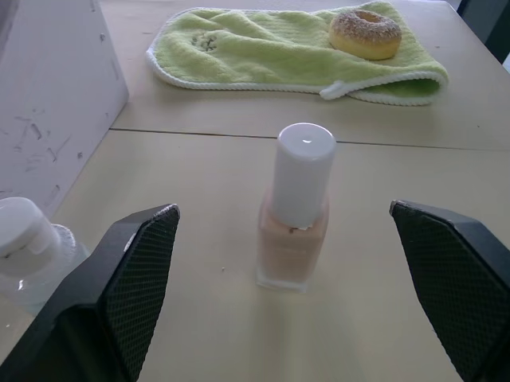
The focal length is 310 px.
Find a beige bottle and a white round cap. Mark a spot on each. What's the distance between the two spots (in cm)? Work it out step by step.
Beige bottle: pixel (295, 208), depth ≈ 14.1 cm
White round cap: pixel (307, 146), depth ≈ 12.7 cm
Gap across the image ≈ 2.6 cm
Depth gap = 14.1 - 12.7 = 1.4 cm
Total distance = √(gap across the image² + depth gap²) = √(2.6² + 1.4²) = 3.0 cm
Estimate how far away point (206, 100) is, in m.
0.32
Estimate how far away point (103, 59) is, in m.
0.27
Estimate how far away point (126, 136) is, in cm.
28.0
